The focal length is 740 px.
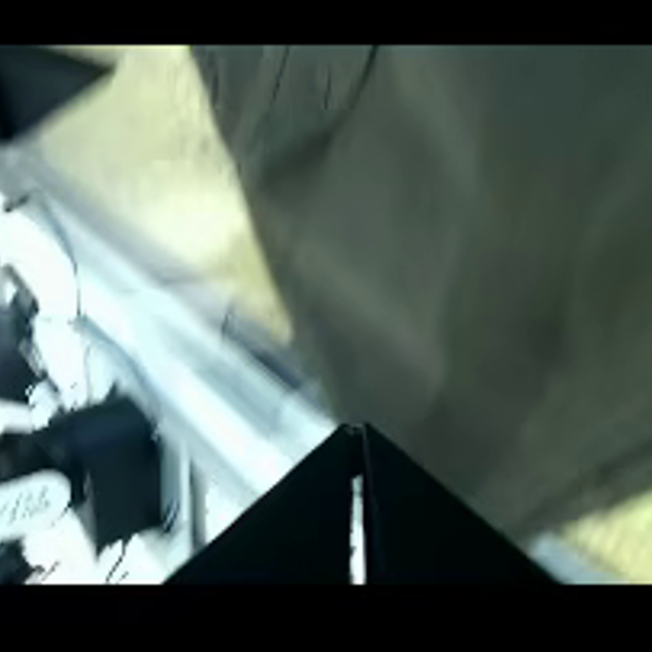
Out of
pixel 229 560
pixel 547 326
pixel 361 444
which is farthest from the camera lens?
pixel 547 326

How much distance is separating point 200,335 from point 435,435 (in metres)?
0.23

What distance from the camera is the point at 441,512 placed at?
0.12 meters

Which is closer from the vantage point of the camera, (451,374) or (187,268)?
(451,374)

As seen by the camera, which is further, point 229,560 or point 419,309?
point 419,309

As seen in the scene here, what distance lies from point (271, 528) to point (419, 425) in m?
0.28

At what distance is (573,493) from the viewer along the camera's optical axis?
31.9 cm

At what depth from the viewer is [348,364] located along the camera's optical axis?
418 millimetres

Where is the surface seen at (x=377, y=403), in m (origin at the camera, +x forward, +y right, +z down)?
(0.406, 0.028, 0.042)

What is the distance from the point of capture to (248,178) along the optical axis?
447 mm

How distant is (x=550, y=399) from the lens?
316 mm

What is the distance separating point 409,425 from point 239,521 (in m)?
0.28

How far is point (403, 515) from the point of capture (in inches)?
4.68

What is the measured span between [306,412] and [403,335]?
0.11 m

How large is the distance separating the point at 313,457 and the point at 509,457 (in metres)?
0.22

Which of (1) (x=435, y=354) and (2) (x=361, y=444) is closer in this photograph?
(2) (x=361, y=444)

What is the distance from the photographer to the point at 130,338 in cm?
64.9

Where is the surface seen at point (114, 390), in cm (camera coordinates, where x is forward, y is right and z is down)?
(71.1, -20.9, 6.3)

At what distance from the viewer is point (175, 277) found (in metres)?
0.56

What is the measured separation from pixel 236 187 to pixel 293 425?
0.16m

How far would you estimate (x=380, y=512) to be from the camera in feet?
0.41

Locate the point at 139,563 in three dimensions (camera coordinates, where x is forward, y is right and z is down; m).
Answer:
(0.771, -0.200, 0.256)

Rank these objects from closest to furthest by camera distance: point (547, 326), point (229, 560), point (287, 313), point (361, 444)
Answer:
point (229, 560) → point (361, 444) → point (547, 326) → point (287, 313)
